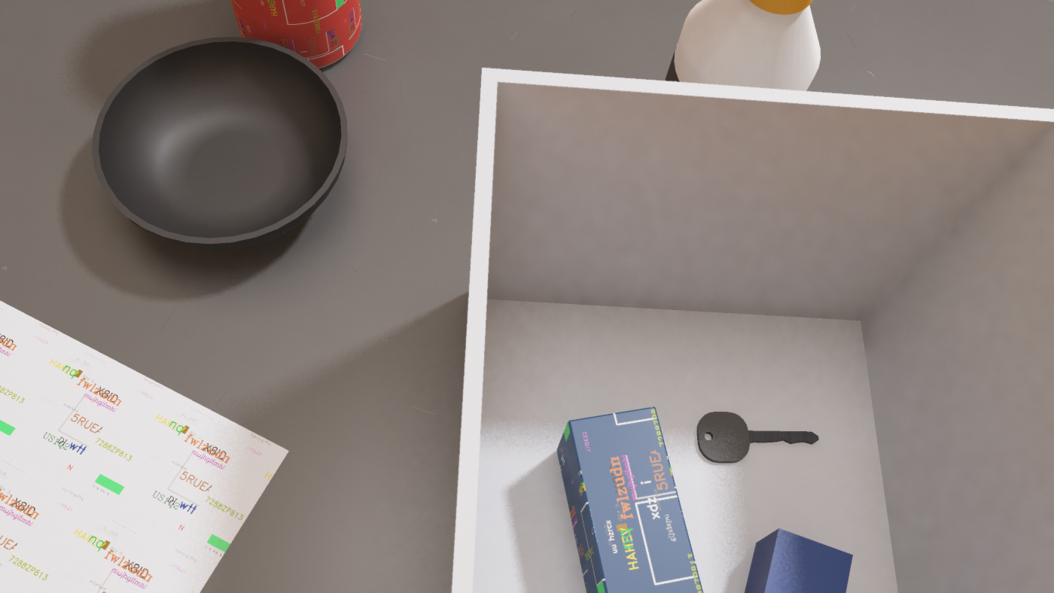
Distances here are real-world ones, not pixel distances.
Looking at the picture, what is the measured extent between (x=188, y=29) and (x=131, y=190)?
0.114 meters

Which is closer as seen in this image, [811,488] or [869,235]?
[869,235]

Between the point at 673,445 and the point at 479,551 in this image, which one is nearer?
the point at 479,551

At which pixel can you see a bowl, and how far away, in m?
(220, 143), 0.482 m

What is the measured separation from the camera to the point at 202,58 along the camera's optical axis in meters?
0.475

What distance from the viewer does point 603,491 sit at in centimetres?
37.6

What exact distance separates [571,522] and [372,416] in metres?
0.102

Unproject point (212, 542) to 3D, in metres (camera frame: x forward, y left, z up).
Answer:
(0.402, 0.134, -0.105)

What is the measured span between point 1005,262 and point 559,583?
218mm

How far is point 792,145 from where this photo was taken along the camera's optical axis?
0.335 meters

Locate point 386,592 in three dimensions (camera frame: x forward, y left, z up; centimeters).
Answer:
(39.9, 5.9, -12.5)

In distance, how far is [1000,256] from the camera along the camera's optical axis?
1.143ft

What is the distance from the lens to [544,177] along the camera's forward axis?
35.8cm

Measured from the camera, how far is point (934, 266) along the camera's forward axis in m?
0.398

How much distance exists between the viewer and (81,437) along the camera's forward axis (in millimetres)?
416

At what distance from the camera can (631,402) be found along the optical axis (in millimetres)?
441

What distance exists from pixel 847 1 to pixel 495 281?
0.293 m
